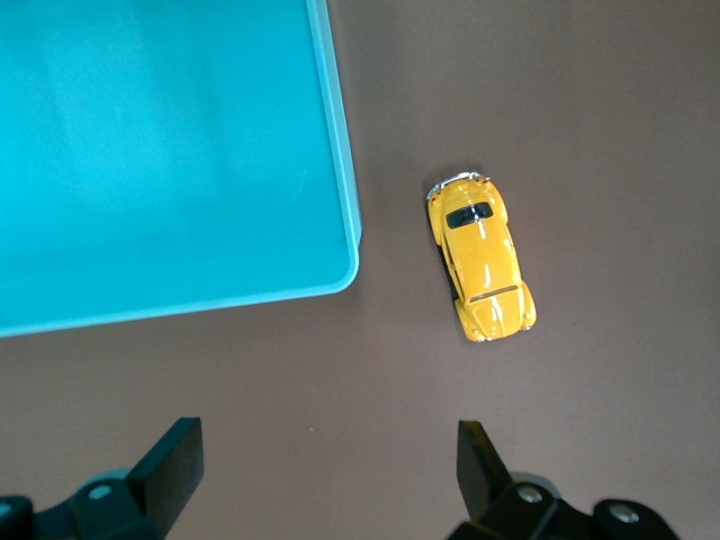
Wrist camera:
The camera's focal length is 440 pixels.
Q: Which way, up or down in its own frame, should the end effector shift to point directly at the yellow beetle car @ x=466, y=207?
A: Shift up.
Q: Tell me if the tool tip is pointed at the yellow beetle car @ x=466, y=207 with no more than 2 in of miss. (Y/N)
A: N.
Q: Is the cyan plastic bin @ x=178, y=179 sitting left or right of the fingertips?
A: Left!
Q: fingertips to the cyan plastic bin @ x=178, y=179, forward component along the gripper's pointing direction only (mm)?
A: I'd say 152 mm.
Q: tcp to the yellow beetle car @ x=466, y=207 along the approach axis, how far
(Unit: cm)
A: Estimated 11.8 cm.
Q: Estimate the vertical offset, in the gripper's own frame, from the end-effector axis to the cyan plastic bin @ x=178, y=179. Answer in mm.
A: Move the gripper 107 mm up.
